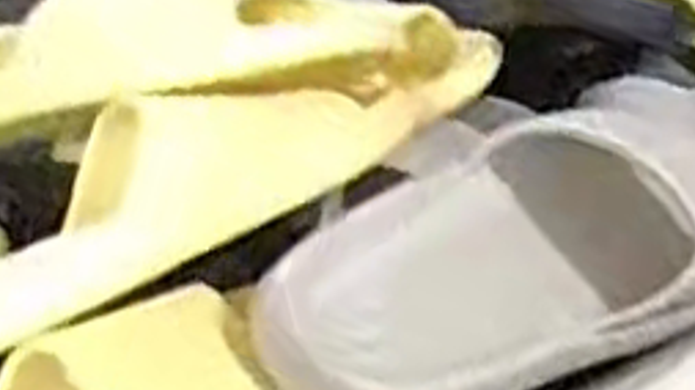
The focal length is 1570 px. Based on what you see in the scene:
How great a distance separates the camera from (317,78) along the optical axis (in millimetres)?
662

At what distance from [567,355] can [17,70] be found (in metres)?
0.27

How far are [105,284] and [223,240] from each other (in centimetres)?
4.6

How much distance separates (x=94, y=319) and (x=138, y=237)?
33 millimetres

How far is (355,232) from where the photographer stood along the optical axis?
587 millimetres

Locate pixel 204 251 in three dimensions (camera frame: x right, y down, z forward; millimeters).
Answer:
(-52, 21, 591)

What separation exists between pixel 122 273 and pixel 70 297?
2.0 cm

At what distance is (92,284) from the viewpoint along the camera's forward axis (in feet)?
1.90

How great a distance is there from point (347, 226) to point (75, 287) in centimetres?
10.0

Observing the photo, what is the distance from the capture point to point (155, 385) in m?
0.56

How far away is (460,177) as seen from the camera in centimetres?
61.9

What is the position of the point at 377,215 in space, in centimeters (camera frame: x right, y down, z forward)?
(1.1, 0.8, 59.5)

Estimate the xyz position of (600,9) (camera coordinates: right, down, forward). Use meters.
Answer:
(0.121, -0.089, 0.748)

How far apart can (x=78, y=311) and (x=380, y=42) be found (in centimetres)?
18.0

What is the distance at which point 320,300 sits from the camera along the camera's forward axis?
1.859 feet

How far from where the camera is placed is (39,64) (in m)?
0.68

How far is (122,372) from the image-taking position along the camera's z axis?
0.55 metres

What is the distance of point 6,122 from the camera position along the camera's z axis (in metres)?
0.69
